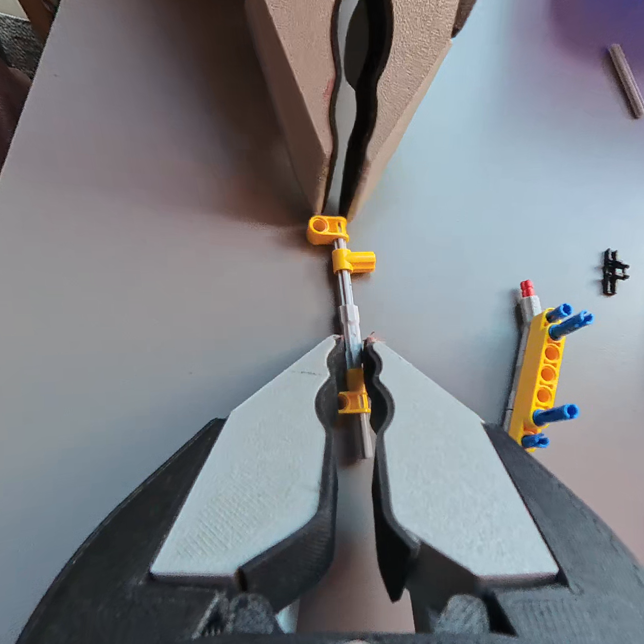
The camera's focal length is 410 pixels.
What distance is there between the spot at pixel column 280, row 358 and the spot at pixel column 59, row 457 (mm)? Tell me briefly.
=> I get 76 millimetres.
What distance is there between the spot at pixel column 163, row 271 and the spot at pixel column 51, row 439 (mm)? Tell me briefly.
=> I get 67 millimetres.
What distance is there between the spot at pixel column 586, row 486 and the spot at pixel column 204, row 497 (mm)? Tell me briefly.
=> I get 145 millimetres.
